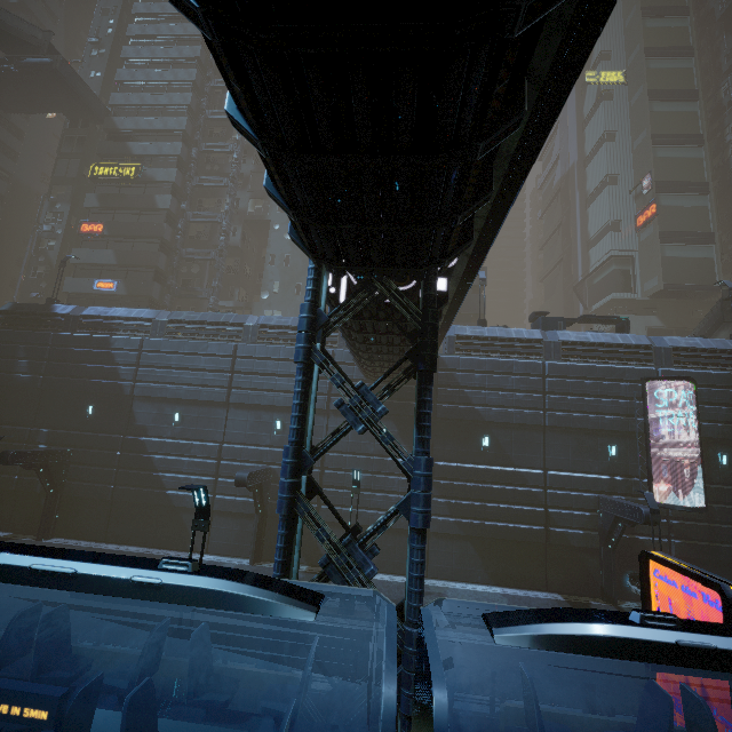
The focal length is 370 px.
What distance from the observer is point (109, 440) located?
21.5 meters

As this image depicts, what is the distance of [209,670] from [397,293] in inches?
273

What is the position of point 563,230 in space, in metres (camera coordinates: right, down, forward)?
(29.58, -20.32, 54.88)

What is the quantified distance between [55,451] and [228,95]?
78.5 ft

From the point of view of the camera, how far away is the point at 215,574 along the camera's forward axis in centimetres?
439

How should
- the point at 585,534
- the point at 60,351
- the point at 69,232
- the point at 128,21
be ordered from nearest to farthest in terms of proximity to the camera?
the point at 585,534 < the point at 60,351 < the point at 69,232 < the point at 128,21

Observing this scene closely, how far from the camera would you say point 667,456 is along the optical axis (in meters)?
19.4

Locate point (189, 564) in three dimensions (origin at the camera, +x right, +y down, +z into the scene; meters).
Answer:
(-2.15, 2.41, 4.45)

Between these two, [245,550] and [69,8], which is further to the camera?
[69,8]

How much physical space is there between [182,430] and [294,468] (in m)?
17.3

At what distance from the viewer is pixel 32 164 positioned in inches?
1863

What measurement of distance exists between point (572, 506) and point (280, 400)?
16.7 meters

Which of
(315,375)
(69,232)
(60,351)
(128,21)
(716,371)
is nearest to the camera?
(315,375)

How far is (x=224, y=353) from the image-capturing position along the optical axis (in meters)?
22.1

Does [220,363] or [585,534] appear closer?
[585,534]

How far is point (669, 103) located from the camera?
42062mm

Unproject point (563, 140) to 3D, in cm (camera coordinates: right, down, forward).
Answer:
(3069, -3514, 5694)

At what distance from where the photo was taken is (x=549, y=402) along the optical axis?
66.1 ft

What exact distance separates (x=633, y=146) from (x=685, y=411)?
133ft

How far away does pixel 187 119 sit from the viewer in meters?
37.5

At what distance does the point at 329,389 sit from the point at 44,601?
48.0 ft

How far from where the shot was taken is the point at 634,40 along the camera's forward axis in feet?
148

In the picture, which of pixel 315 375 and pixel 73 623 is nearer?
pixel 315 375
